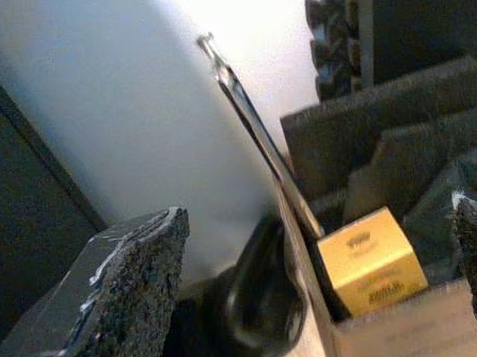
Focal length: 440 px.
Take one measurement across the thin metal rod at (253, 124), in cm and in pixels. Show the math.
True size ~ 27.8 cm
Edges: (200, 36), (322, 237)
Size in pixels = sqrt((322 - 200)**2 + (237 - 36)**2) = 235 px
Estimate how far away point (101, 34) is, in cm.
50.8
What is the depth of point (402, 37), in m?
0.478
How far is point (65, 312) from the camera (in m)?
0.062
